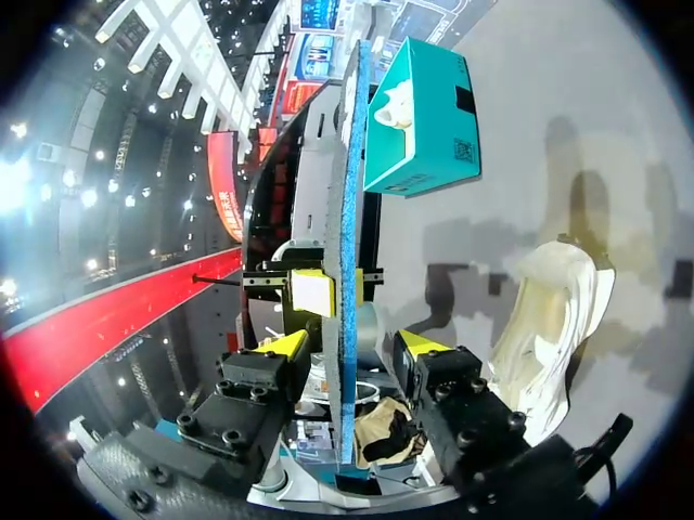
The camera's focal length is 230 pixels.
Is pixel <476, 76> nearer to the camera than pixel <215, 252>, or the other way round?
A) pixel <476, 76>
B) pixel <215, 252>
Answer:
A)
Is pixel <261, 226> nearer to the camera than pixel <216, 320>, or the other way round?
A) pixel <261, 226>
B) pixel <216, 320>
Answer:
A)
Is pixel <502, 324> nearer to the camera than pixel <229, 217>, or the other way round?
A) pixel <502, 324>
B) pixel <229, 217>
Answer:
A)
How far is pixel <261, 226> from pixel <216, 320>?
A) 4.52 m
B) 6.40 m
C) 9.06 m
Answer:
A)
